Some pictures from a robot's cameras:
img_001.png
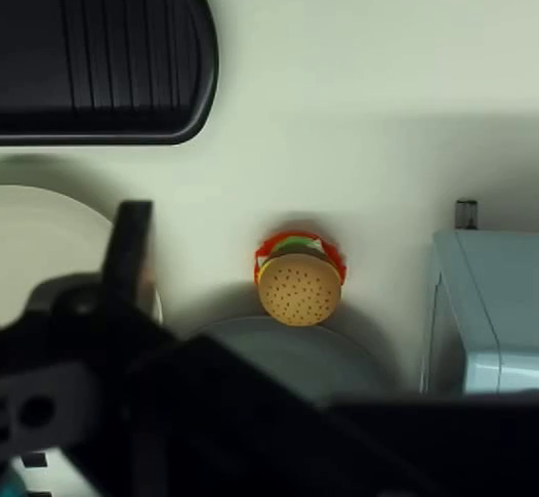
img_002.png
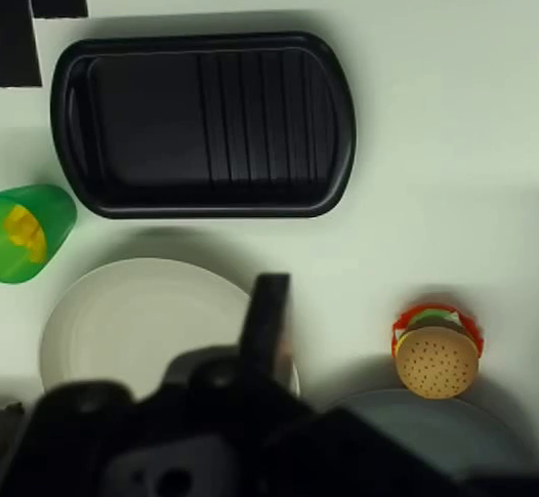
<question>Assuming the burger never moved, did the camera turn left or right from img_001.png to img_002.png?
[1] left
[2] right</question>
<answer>1</answer>
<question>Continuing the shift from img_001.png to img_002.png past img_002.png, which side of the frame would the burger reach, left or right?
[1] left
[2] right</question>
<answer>2</answer>
